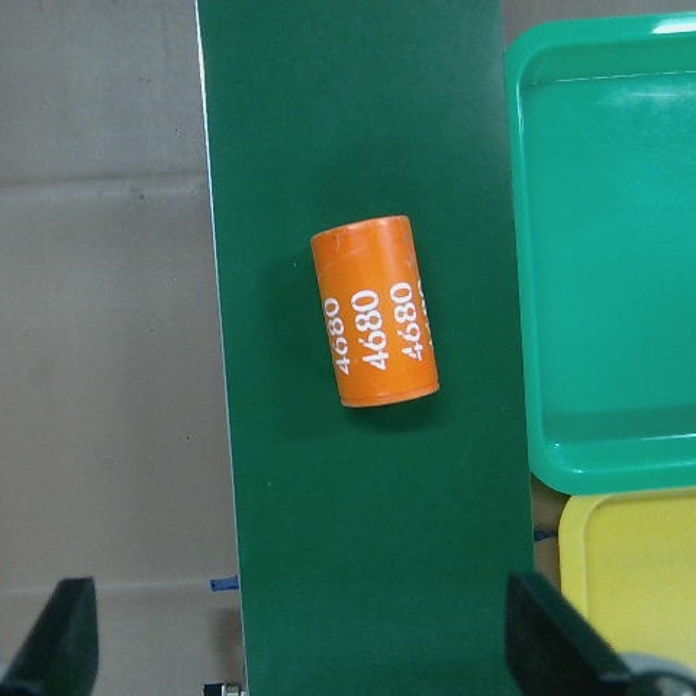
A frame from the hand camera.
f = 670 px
The green tray at (x=608, y=93): lateral and vertical shift needed to align the TCP?
Answer: 20.0 cm to the right and 18.7 cm up
Please report the distance between the lens and the green tray at (x=608, y=93).
Answer: 39.5 cm
